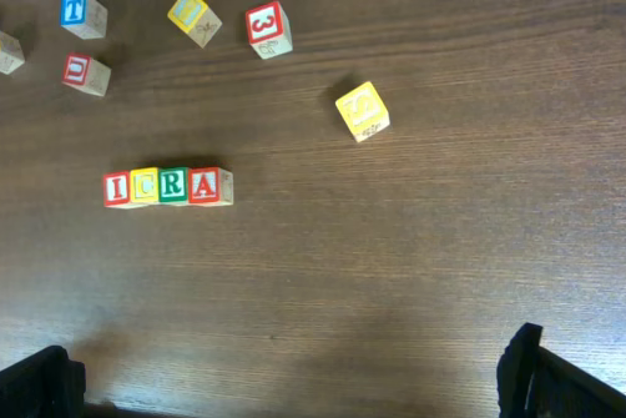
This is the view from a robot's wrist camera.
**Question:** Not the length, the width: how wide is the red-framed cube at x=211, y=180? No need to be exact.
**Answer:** 0.04 m

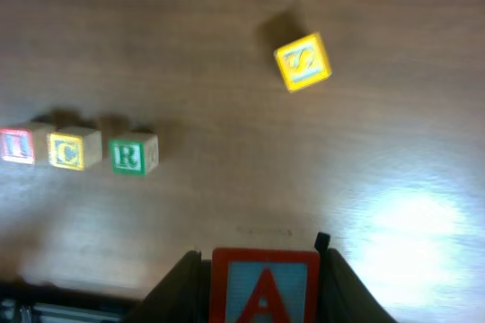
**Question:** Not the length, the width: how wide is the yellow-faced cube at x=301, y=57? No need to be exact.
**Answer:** 0.03 m

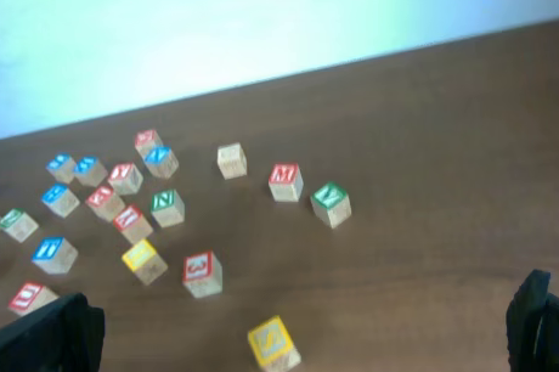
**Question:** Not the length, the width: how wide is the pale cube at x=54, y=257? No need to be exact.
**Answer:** 0.04 m

